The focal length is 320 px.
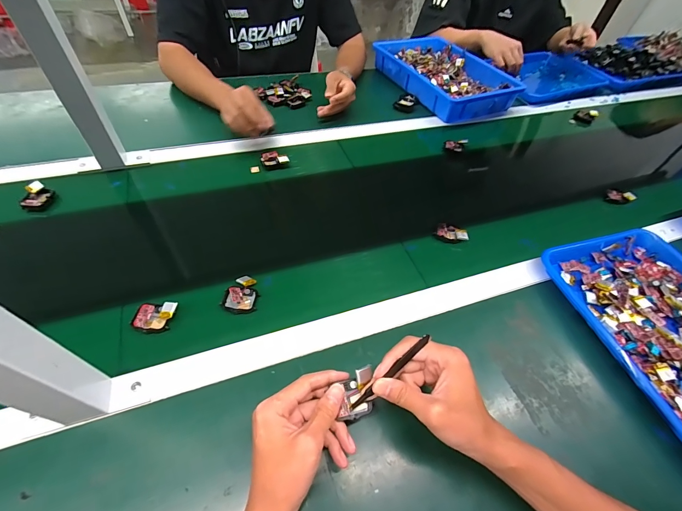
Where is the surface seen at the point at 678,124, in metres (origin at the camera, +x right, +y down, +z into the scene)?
(1.429, -0.554, 1.356)

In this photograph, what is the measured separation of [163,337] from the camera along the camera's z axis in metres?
0.40

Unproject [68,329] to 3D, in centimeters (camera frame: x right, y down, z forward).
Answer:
(-38.3, 10.3, 45.0)

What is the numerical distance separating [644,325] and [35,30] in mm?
913

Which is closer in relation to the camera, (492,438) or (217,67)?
(492,438)

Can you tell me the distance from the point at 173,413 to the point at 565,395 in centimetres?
46.2

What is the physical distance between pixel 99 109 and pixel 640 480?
878 millimetres

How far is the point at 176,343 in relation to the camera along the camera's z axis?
0.40m

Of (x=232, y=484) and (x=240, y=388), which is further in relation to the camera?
(x=240, y=388)

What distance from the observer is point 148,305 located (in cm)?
42.3

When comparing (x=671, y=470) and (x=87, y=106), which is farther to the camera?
(x=87, y=106)

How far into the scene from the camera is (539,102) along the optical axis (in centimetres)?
89.1

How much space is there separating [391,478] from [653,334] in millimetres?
406

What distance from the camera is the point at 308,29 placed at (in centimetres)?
88.8

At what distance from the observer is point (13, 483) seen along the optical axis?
0.30 metres

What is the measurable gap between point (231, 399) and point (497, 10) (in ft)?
4.45

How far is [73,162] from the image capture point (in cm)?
57.1

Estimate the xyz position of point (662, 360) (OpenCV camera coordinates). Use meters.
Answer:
(0.422, 0.138, 0.421)

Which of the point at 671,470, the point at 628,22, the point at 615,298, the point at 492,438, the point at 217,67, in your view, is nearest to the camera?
the point at 492,438

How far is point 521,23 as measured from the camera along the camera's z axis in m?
1.15

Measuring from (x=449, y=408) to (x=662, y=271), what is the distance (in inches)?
18.58

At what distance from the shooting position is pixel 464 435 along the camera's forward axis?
0.28m

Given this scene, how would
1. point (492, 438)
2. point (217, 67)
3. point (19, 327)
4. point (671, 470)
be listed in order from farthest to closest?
point (217, 67), point (671, 470), point (492, 438), point (19, 327)
